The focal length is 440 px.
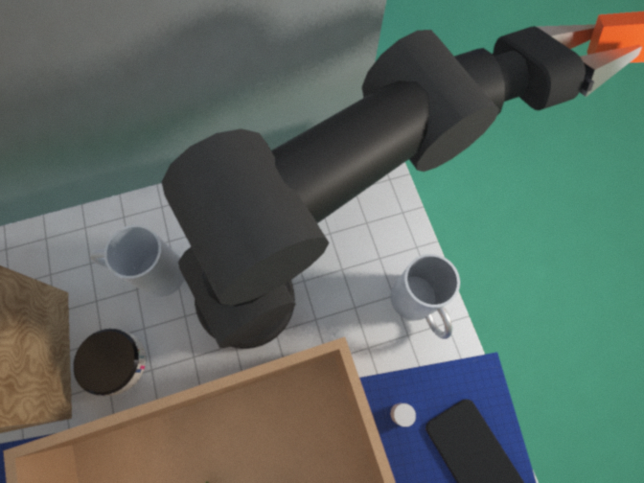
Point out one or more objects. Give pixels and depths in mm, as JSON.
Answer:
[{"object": "mug", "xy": [138, 257], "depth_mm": 624}, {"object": "block", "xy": [627, 33], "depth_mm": 503}, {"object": "cap", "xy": [402, 414], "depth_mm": 566}]

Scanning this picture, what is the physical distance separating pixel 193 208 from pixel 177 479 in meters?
0.398

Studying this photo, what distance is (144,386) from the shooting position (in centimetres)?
59.5

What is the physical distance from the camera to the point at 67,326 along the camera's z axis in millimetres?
614

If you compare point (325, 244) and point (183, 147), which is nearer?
point (325, 244)

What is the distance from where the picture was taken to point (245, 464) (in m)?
0.565

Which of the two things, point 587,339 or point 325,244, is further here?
point 587,339

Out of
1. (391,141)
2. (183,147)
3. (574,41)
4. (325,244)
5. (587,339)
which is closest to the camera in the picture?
(325,244)

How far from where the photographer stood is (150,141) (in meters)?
0.757

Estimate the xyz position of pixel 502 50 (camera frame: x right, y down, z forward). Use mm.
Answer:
(211, -224, 523)

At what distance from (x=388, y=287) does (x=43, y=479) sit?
18.94 inches

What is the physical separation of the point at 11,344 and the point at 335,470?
412 mm

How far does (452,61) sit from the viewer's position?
1.531ft

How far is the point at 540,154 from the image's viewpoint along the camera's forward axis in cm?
162.5

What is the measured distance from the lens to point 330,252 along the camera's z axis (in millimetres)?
661

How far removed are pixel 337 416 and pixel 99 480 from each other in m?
0.313

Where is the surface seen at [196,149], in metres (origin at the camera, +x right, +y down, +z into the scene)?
(-0.100, -0.073, 0.351)

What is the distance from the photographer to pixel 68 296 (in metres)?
0.632
